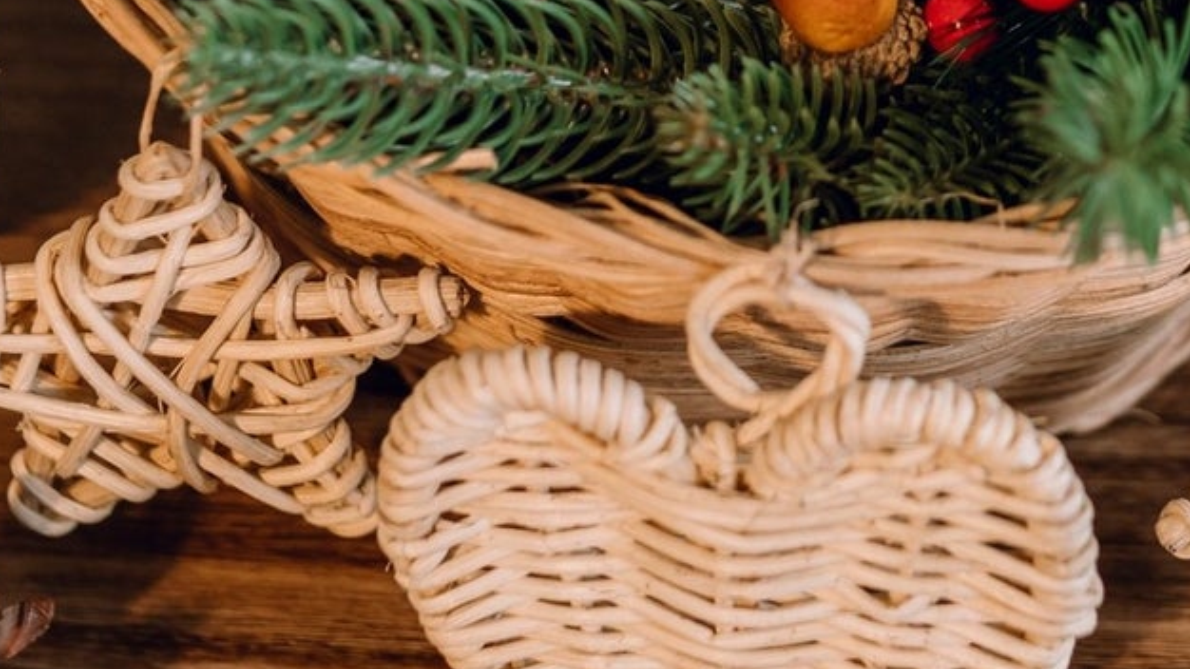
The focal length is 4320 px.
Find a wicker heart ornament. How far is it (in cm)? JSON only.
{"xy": [740, 586], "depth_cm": 56.1}
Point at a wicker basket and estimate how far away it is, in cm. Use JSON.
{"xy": [862, 369], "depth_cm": 57.2}
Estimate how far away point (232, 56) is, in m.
0.540
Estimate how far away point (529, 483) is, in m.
0.561
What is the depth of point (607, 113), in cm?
58.2
